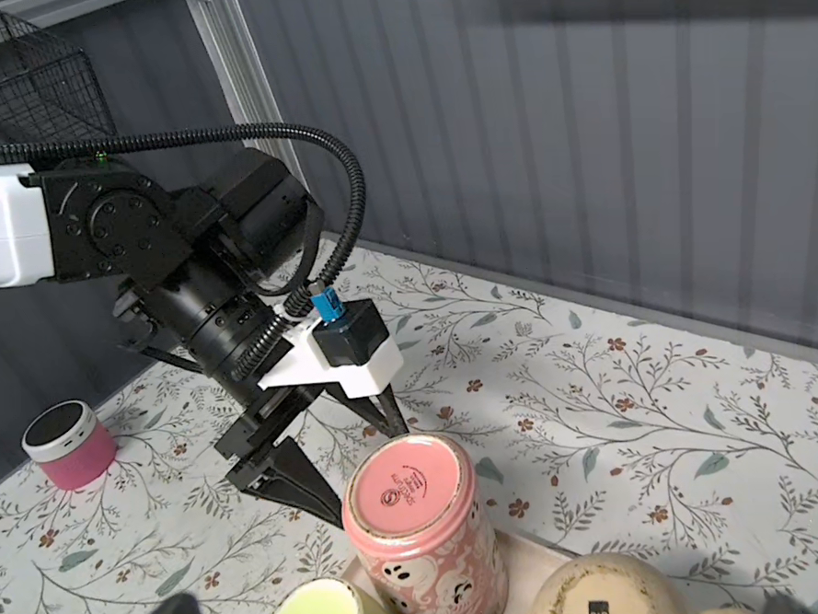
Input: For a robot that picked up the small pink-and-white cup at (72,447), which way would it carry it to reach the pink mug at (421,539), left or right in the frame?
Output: Right
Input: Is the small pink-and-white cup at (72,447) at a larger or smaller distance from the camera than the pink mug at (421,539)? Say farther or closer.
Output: Farther
